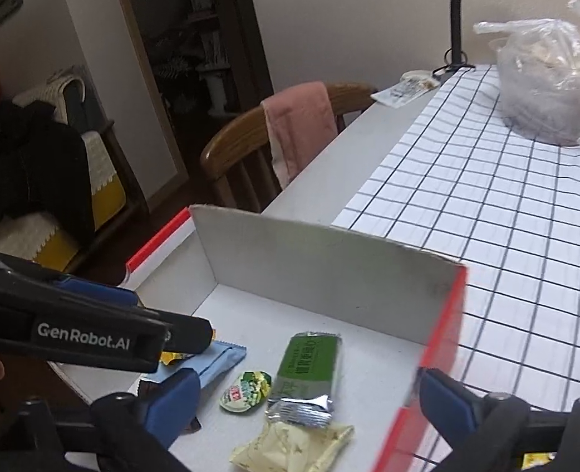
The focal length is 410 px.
(1) Report the depth difference of the spot at (x=305, y=5) with respect to the spot at (x=471, y=278). Measure in metres.
Solution: 0.670
(2) How much distance separates the camera from the spot at (x=301, y=410)? Measure in metres.
Solution: 0.263
(3) camera to the spot at (x=229, y=18) distance pls
Measure in metres.
Solution: 2.501
(4) The spot at (x=496, y=207) vs the spot at (x=504, y=15), which is nearer the lens?
Solution: spot at (x=496, y=207)
